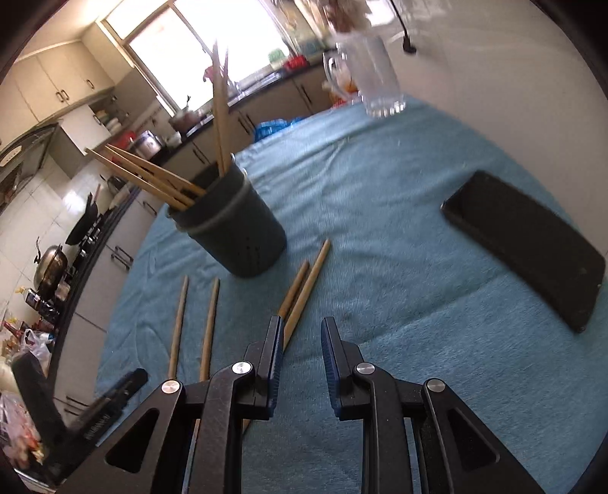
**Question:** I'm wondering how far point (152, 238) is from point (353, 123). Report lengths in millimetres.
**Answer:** 506 mm

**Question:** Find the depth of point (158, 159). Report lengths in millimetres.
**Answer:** 1351 mm

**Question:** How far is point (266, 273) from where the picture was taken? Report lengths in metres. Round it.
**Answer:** 0.23 m

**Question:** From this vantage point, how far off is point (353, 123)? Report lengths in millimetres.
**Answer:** 352 mm

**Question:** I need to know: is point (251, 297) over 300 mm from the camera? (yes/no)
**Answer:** no

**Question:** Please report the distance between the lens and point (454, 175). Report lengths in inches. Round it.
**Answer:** 7 in

